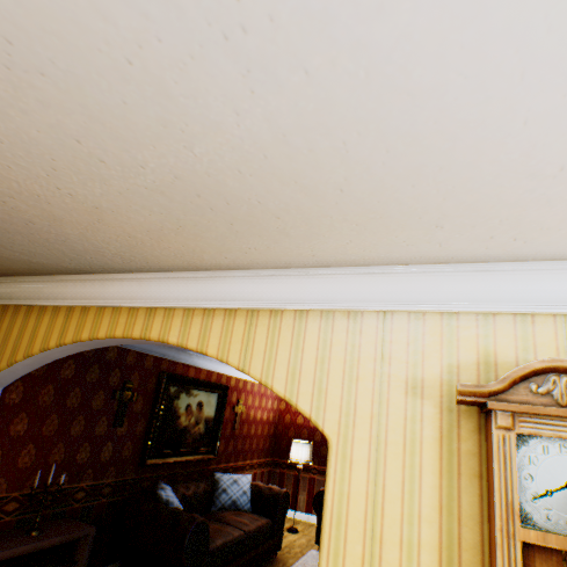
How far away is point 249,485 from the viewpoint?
6782mm

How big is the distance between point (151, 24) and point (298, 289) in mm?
1484

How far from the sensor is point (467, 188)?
4.06 feet

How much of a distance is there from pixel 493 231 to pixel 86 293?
2753mm

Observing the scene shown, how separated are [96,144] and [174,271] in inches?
49.6

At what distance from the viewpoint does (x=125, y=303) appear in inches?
107

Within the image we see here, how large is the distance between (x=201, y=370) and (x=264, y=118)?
6.39m

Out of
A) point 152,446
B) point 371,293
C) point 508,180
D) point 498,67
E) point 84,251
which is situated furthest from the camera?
point 152,446

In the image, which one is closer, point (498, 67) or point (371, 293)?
point (498, 67)

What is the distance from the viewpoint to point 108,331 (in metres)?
2.73

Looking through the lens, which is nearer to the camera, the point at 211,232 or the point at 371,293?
the point at 211,232

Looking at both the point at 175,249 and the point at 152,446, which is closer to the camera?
the point at 175,249

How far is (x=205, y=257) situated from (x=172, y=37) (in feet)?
4.53

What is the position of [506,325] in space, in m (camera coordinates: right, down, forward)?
(1.06, 0.20, 1.71)

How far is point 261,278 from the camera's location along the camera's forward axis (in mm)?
2243

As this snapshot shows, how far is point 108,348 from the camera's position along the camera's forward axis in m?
5.13

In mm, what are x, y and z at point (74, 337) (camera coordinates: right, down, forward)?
(-1556, 413, 2846)

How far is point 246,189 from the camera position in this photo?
1.45 meters

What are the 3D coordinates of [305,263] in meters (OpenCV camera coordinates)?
(0.13, -0.11, 2.06)

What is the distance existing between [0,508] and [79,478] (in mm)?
879

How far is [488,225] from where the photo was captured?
4.69 feet

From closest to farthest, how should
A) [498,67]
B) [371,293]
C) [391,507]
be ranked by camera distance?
1. [498,67]
2. [391,507]
3. [371,293]

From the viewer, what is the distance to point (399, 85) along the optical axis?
2.99 ft
